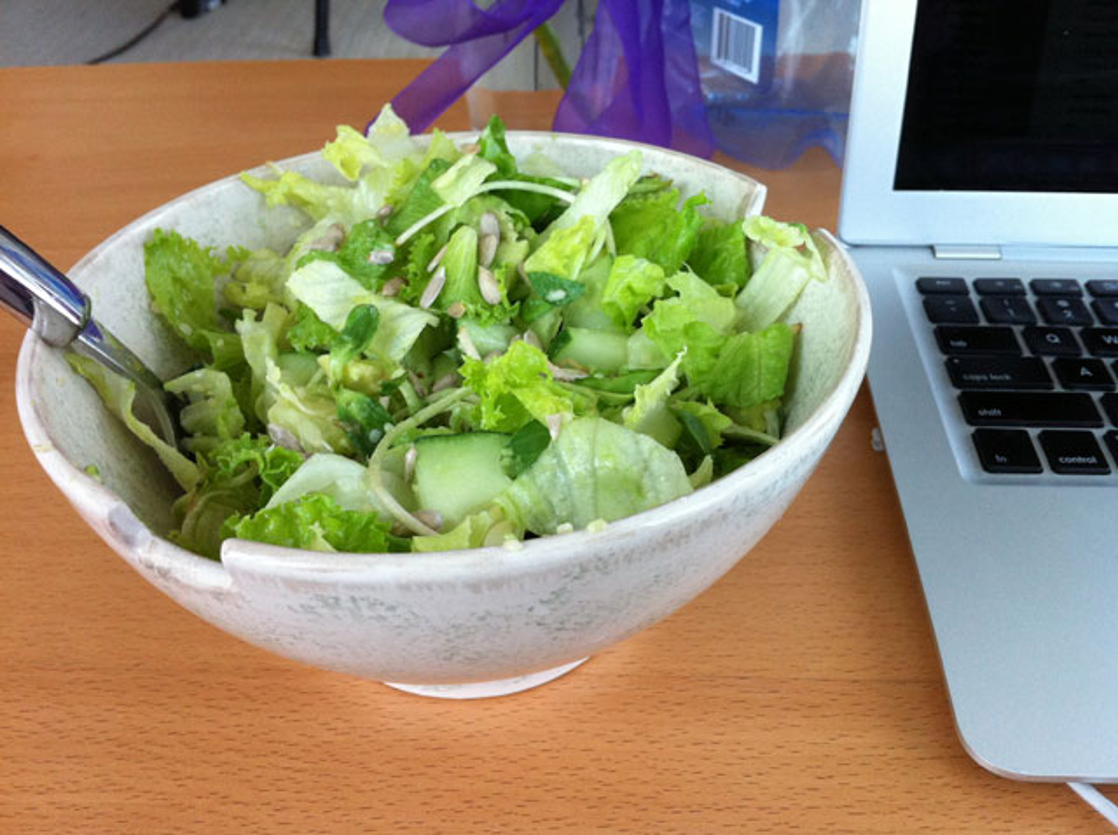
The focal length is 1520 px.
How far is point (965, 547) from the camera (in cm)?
44.1
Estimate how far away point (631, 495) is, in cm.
38.1
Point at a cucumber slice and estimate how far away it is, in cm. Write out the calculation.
Pixel: (460, 474)
Edge pixels: (416, 502), (507, 441)
Size in pixels = √((507 − 416)² + (502 − 441)²) = 110 px
True size ≈ 2.8 cm
Depth = focal length × true size / size in pixels = 1520 × 2.8 / 110 = 38.7 cm
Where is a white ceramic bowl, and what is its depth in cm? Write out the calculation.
Pixel: (472, 587)
Edge pixels: (46, 469), (800, 483)
Size in pixels = √((800 − 46)² + (483 − 469)²) = 754 px
True size ≈ 17.6 cm
Depth = focal length × true size / size in pixels = 1520 × 17.6 / 754 = 35.5 cm
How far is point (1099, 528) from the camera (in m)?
0.444
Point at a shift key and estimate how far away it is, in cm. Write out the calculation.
Pixel: (1029, 409)
Edge pixels: (959, 404), (1097, 411)
Size in pixels = √((1097 − 959)² + (411 − 404)²) = 138 px
True size ≈ 4.4 cm
Depth = focal length × true size / size in pixels = 1520 × 4.4 / 138 = 48.5 cm
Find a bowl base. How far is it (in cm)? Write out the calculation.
Pixel: (488, 685)
Edge pixels: (385, 683), (586, 659)
Size in pixels = √((586 − 385)² + (683 − 659)²) = 202 px
True size ≈ 5.6 cm
Depth = focal length × true size / size in pixels = 1520 × 5.6 / 202 = 42.1 cm
